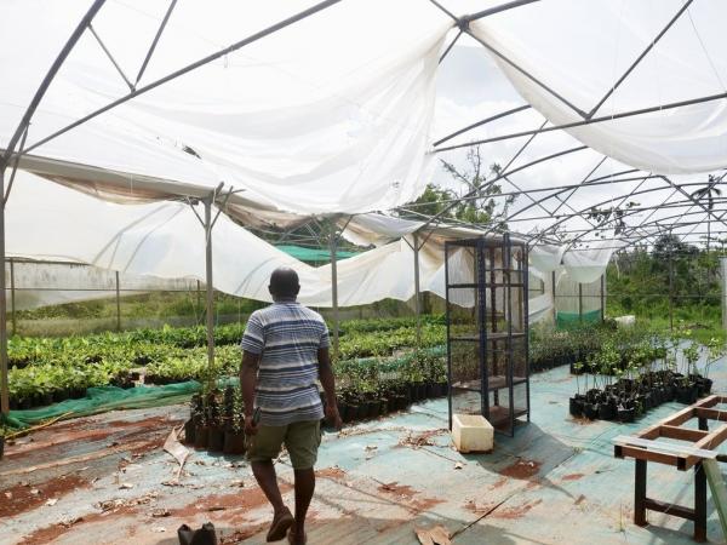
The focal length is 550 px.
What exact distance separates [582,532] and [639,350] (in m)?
5.67

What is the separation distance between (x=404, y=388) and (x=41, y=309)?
1060cm

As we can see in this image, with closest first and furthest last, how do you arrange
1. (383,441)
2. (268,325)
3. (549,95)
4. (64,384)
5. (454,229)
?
(268,325), (549,95), (383,441), (64,384), (454,229)

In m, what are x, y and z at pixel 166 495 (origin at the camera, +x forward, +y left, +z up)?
(4.25, 1.51, -1.71)

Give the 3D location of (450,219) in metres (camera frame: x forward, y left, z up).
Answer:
(12.15, -1.92, 1.17)

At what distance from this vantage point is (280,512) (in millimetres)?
3142

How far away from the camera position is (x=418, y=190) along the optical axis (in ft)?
19.6

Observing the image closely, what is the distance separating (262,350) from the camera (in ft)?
10.2

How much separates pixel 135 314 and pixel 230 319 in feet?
10.1

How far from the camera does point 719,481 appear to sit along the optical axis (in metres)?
3.24

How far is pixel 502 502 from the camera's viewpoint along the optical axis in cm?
409

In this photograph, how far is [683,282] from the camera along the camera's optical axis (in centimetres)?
2107

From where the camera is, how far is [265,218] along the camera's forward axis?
27.4ft

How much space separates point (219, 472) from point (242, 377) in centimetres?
209

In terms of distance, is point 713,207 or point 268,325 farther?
point 713,207

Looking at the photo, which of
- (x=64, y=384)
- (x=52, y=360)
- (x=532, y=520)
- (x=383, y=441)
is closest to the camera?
(x=532, y=520)

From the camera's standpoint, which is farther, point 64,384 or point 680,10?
point 64,384

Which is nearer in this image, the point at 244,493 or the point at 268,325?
the point at 268,325

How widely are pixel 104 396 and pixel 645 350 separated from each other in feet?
25.4

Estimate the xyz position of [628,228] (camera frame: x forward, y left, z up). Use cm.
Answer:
(1328, -647, 108)

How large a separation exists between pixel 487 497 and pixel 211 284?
16.4 ft

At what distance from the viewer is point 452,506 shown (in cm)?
400

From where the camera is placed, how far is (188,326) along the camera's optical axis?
16.2m
